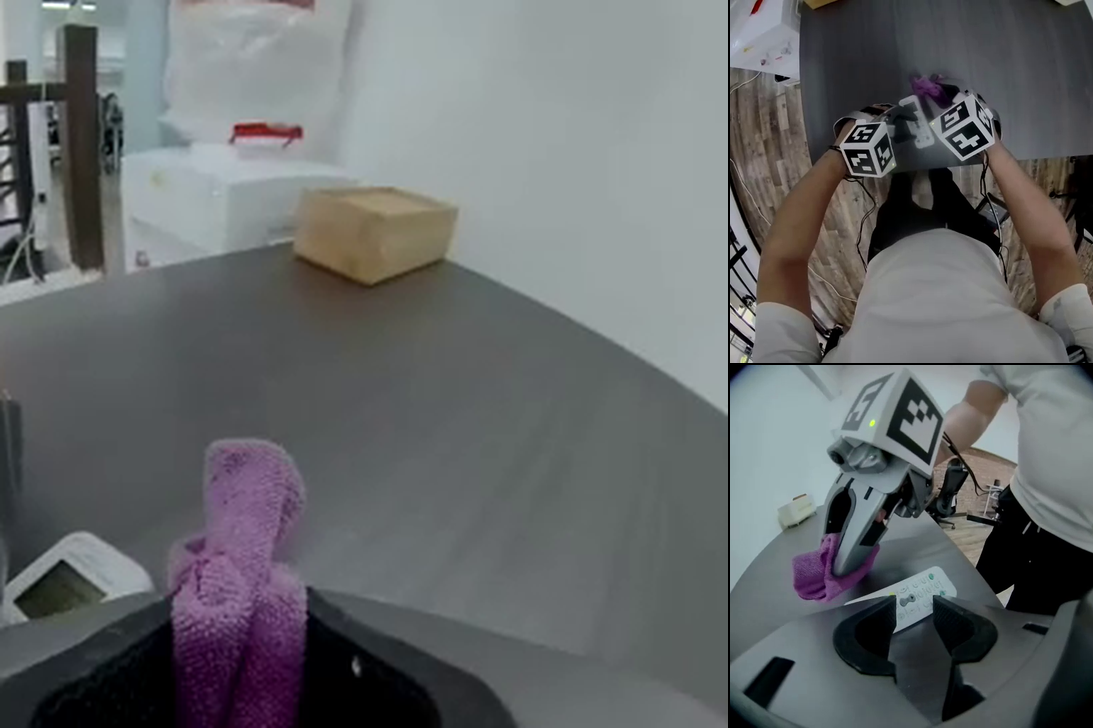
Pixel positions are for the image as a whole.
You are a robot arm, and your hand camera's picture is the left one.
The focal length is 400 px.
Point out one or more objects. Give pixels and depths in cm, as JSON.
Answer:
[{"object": "purple cloth", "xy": [238, 518], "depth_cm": 9.5}]

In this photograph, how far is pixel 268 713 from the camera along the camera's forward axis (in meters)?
0.072

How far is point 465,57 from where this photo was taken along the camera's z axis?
20.33 inches

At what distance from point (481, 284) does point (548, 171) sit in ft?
0.574

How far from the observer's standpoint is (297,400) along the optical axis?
0.858ft

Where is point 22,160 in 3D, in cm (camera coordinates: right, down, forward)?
(-144.6, -97.4, 127.5)

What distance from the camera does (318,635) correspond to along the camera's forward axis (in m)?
0.080

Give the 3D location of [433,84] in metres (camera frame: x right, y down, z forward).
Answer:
(0.121, -0.408, 0.553)

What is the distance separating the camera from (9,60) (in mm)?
1625

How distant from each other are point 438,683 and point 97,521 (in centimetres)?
16.1

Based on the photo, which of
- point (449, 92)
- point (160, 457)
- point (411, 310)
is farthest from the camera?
point (449, 92)

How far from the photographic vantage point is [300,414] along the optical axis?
0.251 metres

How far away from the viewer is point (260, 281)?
0.413m

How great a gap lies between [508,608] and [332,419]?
0.475 ft

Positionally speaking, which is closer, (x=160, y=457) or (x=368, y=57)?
(x=160, y=457)

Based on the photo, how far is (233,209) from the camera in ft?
1.541

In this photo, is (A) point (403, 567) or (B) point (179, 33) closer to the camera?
(A) point (403, 567)

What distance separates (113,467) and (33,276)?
1.950m
